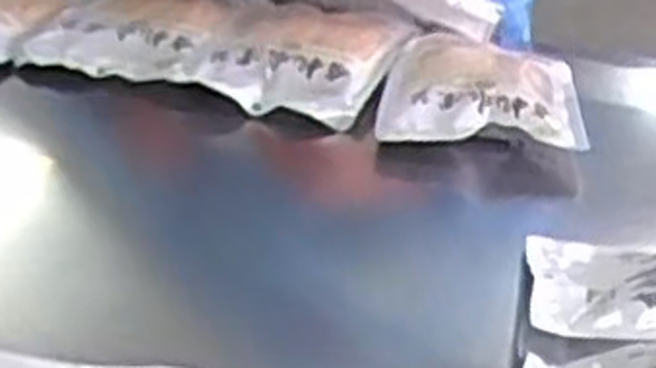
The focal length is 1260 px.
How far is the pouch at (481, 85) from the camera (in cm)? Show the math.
Edges: (372, 129), (588, 138)
Physical size ≈ 17.9 cm
Apparent size = sqrt((588 - 372)^2 + (138 - 129)^2) = 216 px
Distance from the camera = focal length * physical size / apparent size = 1260 * 17.9 / 216 = 104.4 cm
